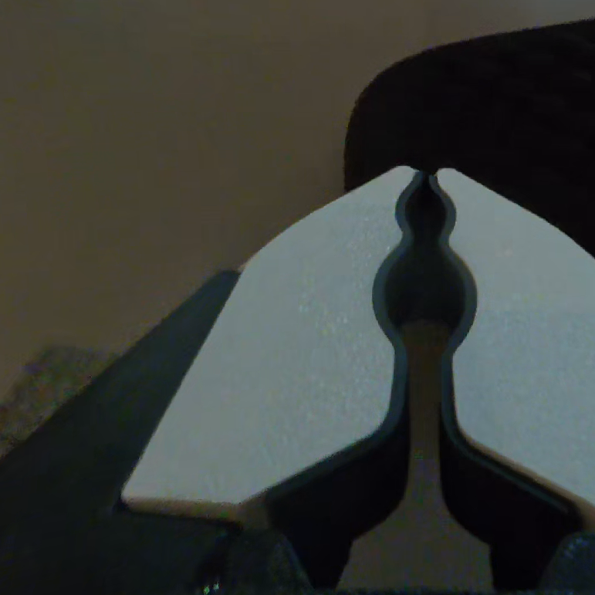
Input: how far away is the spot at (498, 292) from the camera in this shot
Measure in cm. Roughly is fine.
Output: 9 cm
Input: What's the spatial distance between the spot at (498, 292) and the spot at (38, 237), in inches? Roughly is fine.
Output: 9 in
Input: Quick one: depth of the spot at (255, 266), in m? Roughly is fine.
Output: 0.10 m
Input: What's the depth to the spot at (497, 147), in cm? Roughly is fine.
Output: 20 cm
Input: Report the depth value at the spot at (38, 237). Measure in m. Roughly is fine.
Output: 0.27 m
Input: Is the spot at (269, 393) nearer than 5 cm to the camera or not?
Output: no
